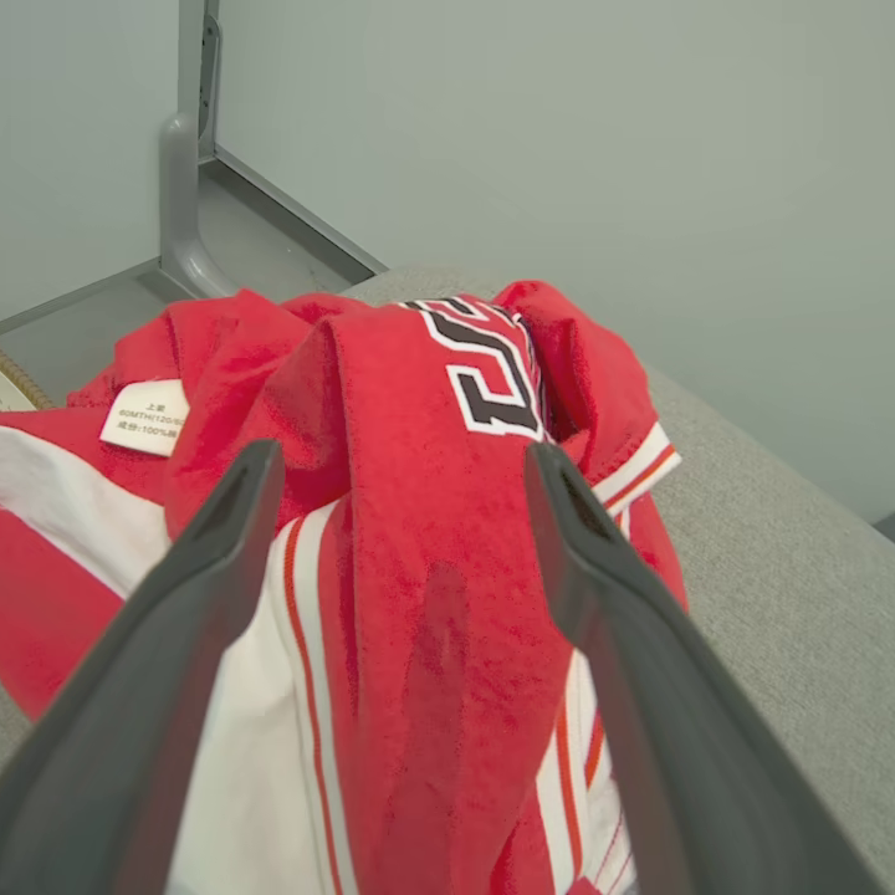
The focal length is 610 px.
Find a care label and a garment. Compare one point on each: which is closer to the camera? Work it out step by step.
Care label: pixel (149, 408), depth ≈ 19.2 cm
Garment: pixel (403, 756), depth ≈ 12.2 cm
Compare the depths: 12.2 < 19.2
Answer: garment
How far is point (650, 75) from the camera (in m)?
0.519
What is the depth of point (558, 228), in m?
0.641
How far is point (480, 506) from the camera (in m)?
0.131
